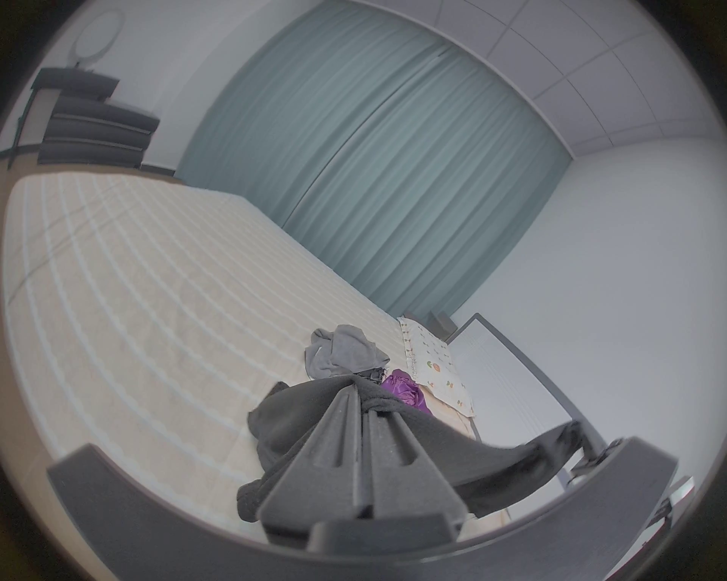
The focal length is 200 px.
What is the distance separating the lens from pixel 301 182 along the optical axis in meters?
1.489

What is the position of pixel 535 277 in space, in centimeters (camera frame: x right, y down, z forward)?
(120.0, -8.7, 109.0)

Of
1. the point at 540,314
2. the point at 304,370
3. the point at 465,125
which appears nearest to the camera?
the point at 304,370

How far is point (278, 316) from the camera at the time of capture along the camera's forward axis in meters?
0.583

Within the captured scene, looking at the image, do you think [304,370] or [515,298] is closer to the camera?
[304,370]

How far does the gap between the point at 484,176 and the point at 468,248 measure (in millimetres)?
649

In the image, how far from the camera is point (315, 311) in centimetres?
76.0

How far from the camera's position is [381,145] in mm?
1364

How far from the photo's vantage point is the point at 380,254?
162.1cm

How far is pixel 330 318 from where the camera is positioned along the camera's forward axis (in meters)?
0.803

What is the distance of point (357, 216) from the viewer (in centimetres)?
154.4

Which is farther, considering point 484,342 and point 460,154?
point 460,154

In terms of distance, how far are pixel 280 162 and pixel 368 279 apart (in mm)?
1300

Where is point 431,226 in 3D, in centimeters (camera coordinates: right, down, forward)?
(56.6, -52.5, 152.7)

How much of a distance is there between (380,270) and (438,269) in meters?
0.503

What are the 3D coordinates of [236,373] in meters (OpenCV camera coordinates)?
(-0.259, 0.171, 0.341)

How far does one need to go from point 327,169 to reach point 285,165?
0.386 m

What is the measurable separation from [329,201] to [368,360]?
1.358 metres

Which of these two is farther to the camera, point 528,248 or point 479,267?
point 479,267

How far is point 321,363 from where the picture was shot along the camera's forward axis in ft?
1.574

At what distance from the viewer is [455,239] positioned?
1546mm

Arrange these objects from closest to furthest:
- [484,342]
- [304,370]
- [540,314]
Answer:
[304,370], [540,314], [484,342]

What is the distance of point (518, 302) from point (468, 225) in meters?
0.756
